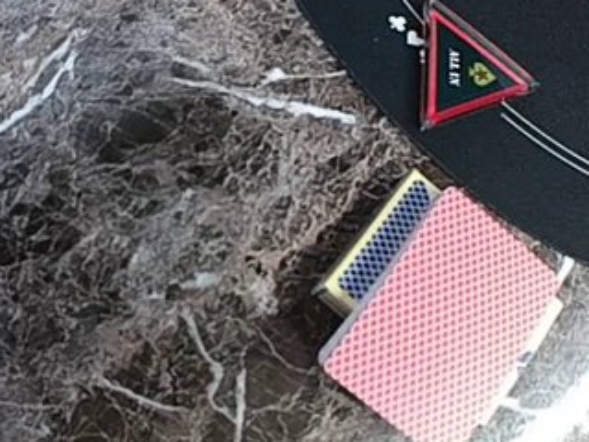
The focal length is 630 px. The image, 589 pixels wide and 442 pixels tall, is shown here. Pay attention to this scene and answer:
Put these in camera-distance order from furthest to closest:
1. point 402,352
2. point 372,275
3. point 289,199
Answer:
point 289,199
point 372,275
point 402,352

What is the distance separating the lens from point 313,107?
285 millimetres

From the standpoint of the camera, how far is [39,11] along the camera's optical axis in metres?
0.274

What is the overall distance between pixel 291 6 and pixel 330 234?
113mm

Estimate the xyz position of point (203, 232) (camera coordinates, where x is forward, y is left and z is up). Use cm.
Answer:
(26.3, 3.8, -0.5)

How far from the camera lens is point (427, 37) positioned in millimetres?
297

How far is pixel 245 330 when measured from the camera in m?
0.256

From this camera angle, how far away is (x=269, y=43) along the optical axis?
0.289m

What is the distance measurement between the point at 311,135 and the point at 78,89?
107 millimetres

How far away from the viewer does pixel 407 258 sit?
238mm

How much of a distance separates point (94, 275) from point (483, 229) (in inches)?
6.26

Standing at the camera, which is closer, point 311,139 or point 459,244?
point 459,244

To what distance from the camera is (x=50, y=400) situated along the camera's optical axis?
23.5 cm

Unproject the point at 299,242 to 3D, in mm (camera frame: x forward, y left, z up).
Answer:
(269, -2, -9)

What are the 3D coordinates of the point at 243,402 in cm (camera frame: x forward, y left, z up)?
(24.9, 1.9, -7.3)

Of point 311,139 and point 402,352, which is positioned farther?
point 311,139

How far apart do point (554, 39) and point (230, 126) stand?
18.5 cm

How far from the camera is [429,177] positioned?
0.287 metres

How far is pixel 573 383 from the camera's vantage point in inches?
10.86

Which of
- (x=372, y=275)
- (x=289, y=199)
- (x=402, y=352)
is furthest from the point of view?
(x=289, y=199)

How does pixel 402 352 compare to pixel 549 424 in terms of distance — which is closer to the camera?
pixel 402 352

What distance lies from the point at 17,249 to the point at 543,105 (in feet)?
0.857

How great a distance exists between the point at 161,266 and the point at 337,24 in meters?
0.142
